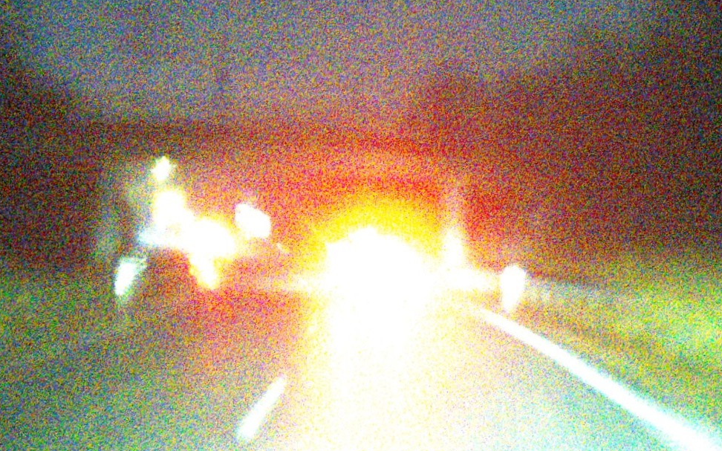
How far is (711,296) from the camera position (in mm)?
22561

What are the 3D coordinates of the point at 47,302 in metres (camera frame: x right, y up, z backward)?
(-7.39, -1.73, -28.85)

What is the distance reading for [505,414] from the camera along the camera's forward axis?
11444mm

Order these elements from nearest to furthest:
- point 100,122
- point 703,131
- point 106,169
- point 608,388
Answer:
1. point 608,388
2. point 703,131
3. point 100,122
4. point 106,169

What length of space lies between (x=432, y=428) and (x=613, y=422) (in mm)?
1703

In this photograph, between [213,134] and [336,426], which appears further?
[213,134]

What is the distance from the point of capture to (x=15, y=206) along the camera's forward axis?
184 ft

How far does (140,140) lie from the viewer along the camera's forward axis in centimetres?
4690

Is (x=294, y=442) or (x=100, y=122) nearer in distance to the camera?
(x=294, y=442)

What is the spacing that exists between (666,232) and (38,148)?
24884 mm

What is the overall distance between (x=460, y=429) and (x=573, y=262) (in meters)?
36.8

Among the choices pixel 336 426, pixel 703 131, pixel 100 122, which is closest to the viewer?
pixel 336 426

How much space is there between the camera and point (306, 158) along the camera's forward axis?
170ft

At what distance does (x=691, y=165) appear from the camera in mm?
33028

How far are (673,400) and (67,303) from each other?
20131mm

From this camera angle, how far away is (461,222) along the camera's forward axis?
5970cm

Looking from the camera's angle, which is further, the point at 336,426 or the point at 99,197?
the point at 99,197

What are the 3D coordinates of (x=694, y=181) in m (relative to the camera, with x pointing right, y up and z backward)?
(9.10, 1.14, -32.28)

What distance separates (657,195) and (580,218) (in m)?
12.5

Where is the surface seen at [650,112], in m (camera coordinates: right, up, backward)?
(8.53, 3.19, -35.05)

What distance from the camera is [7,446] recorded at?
9735 millimetres

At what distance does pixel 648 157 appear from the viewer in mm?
34993

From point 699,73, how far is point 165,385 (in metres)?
22.4
